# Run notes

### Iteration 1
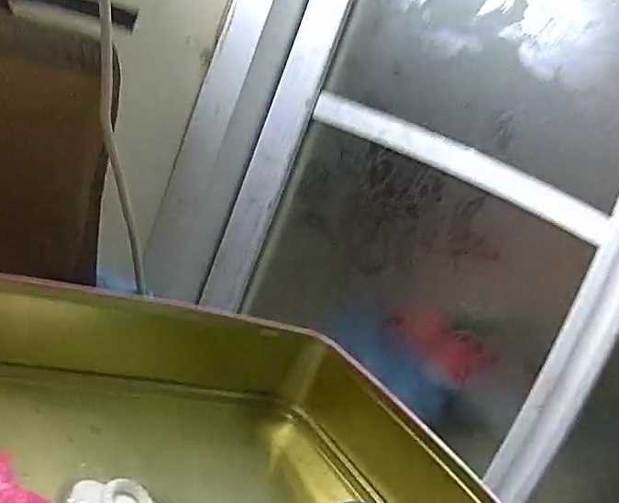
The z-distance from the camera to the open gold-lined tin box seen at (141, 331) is 0.42 metres.

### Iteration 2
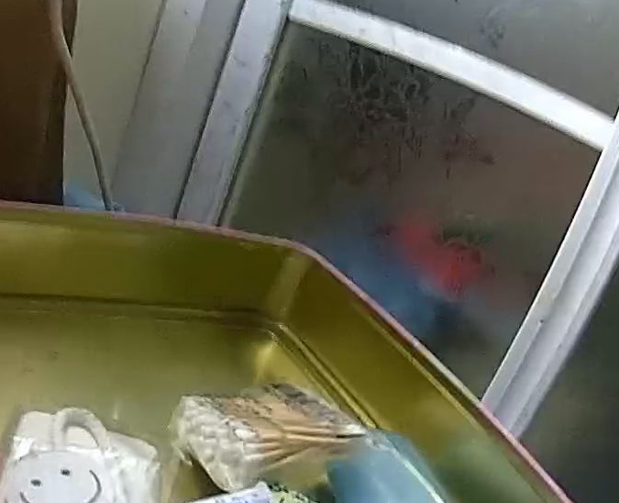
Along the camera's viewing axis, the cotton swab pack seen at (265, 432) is 0.28 metres out.
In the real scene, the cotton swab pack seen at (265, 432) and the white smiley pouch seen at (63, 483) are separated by 0.09 metres, point to point.

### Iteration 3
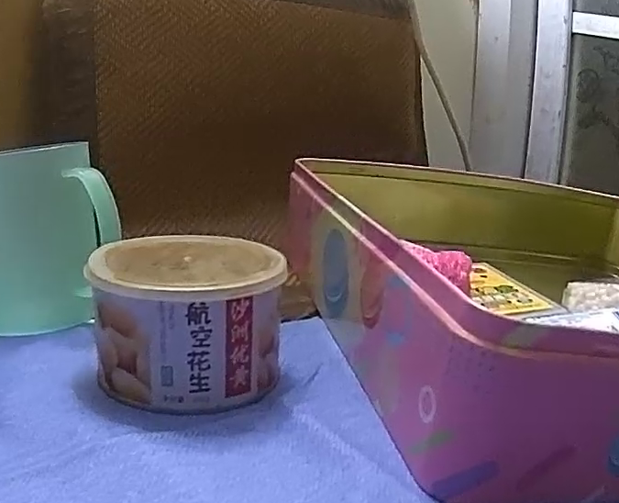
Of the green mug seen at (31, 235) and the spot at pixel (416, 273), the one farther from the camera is the green mug seen at (31, 235).
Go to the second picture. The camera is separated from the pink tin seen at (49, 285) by 0.38 metres.
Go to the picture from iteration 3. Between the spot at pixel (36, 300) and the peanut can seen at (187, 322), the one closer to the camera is the peanut can seen at (187, 322).
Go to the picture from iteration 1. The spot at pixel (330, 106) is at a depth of 0.61 metres.
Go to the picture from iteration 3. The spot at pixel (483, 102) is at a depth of 0.72 metres.
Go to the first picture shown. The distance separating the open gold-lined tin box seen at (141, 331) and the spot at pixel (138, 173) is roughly 0.22 metres.
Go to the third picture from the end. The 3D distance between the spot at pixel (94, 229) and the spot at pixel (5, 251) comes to 0.10 metres.
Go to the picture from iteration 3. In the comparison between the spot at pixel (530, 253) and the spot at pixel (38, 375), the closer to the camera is the spot at pixel (38, 375).
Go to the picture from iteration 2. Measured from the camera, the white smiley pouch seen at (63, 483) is 0.23 metres away.
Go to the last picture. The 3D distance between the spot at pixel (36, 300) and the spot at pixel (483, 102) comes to 0.55 metres.
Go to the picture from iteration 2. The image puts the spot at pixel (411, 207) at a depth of 0.53 metres.
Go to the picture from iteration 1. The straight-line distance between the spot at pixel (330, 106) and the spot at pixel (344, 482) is 0.33 metres.
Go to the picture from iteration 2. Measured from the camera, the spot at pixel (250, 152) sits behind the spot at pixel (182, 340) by 0.19 metres.
